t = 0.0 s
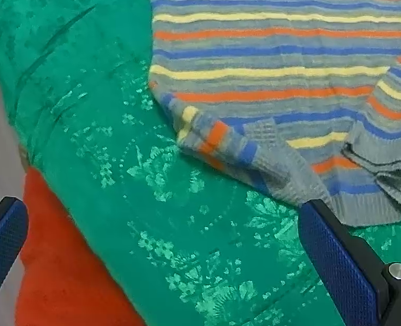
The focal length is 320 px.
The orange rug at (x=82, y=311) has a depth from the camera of 28.7 cm.
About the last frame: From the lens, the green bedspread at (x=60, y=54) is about 31.1 cm away.
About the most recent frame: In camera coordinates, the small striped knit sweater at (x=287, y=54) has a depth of 30.2 cm.
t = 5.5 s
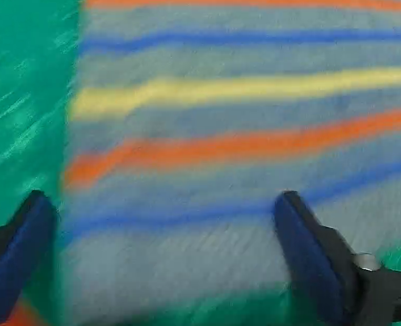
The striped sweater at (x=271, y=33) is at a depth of 14.2 cm.
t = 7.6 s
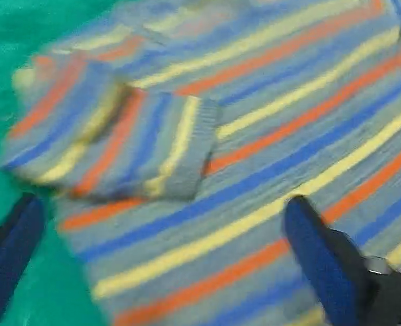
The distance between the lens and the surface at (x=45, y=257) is 20.2 cm.
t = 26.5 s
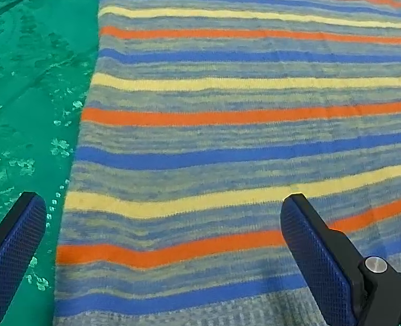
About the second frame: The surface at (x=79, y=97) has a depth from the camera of 12.1 cm.
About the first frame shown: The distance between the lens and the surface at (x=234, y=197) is 25.5 cm.
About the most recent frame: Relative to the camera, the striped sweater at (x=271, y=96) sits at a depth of 19.8 cm.
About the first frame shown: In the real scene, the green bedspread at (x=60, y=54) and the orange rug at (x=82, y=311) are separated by 27.0 cm, point to point.
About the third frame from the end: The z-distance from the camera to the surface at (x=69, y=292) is 10.4 cm.
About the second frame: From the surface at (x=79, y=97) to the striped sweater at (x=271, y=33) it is 9.2 cm.
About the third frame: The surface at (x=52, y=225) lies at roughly 21.5 cm from the camera.
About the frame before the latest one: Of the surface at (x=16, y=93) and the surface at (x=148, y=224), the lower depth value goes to the surface at (x=148, y=224).
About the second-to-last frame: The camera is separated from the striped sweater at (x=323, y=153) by 22.8 cm.
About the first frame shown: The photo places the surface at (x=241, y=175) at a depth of 25.5 cm.
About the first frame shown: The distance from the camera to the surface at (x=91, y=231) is 25.3 cm.
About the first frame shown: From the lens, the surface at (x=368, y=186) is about 24.9 cm away.
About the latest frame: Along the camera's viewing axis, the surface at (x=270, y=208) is 16.0 cm out.
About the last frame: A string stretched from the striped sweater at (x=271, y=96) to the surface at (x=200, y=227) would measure 9.6 cm.
